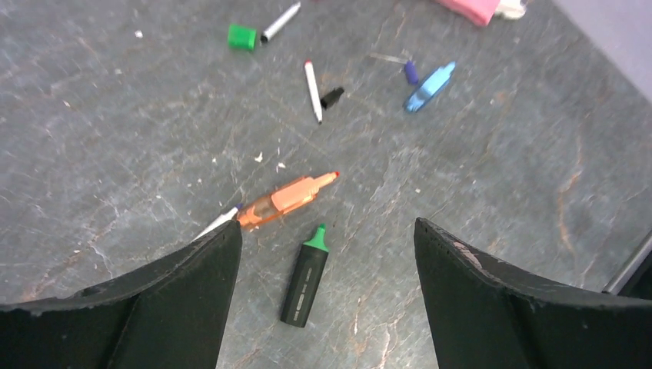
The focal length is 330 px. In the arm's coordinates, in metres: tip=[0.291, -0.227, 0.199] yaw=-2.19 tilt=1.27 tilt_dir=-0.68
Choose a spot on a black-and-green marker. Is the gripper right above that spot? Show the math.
Black-and-green marker: pixel (313, 254)
Where the gripper would land: (289, 277)
Gap right in the image ≈ 0.020 m
Gap up in the image ≈ 0.020 m
Image right, in the arm's axes = (cos(yaw), sin(yaw)) = (cos(-2.19), sin(-2.19)) = (-0.580, -0.814)
Image up, in the arm's axes = (-sin(yaw), cos(yaw)) = (0.814, -0.580)
Move = gap right × image right + gap up × image up = 0.020 × (-0.580, -0.814) + 0.020 × (0.814, -0.580) = (0.005, -0.028) m
New position = tip + move = (0.291, -0.227) + (0.005, -0.028) = (0.296, -0.255) m
Distance to move = √(0.005² + (-0.028)²) = 0.028 m
Lined up (within 0.02 m)? 0.028 ≥ 0.02, so no
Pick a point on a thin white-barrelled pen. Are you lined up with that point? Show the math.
Thin white-barrelled pen: pixel (313, 91)
Where the gripper would land: (289, 277)
Gap right in the image ≈ 0.018 m
Gap up in the image ≈ 0.211 m
Image right, in the arm's axes = (cos(yaw), sin(yaw)) = (cos(-2.19), sin(-2.19)) = (-0.580, -0.814)
Image up, in the arm's axes = (-sin(yaw), cos(yaw)) = (0.814, -0.580)
Move = gap right × image right + gap up × image up = 0.018 × (-0.580, -0.814) + 0.211 × (0.814, -0.580) = (0.161, -0.137) m
New position = tip + move = (0.291, -0.227) + (0.161, -0.137) = (0.452, -0.364) m
Distance to move = √(0.161² + (-0.137)²) = 0.211 m
Lined up (within 0.02 m)? 0.211 ≥ 0.02, so no
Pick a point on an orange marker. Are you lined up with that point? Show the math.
Orange marker: pixel (297, 192)
Where the gripper would land: (289, 277)
Gap right in the image ≈ 0.004 m
Gap up in the image ≈ 0.083 m
Image right, in the arm's axes = (cos(yaw), sin(yaw)) = (cos(-2.19), sin(-2.19)) = (-0.580, -0.814)
Image up, in the arm's axes = (-sin(yaw), cos(yaw)) = (0.814, -0.580)
Move = gap right × image right + gap up × image up = 0.004 × (-0.580, -0.814) + 0.083 × (0.814, -0.580) = (0.065, -0.051) m
New position = tip + move = (0.291, -0.227) + (0.065, -0.051) = (0.356, -0.278) m
Distance to move = √(0.065² + (-0.051)²) = 0.083 m
Lined up (within 0.02 m)? 0.083 ≥ 0.02, so no
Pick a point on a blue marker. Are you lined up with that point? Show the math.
Blue marker: pixel (435, 82)
Where the gripper would land: (289, 277)
Gap right in the image ≈ 0.178 m
Gap up in the image ≈ 0.248 m
Image right, in the arm's axes = (cos(yaw), sin(yaw)) = (cos(-2.19), sin(-2.19)) = (-0.580, -0.814)
Image up, in the arm's axes = (-sin(yaw), cos(yaw)) = (0.814, -0.580)
Move = gap right × image right + gap up × image up = 0.178 × (-0.580, -0.814) + 0.248 × (0.814, -0.580) = (0.099, -0.289) m
New position = tip + move = (0.291, -0.227) + (0.099, -0.289) = (0.390, -0.516) m
Distance to move = √(0.099² + (-0.289)²) = 0.305 m
Lined up (within 0.02 m)? 0.305 ≥ 0.02, so no
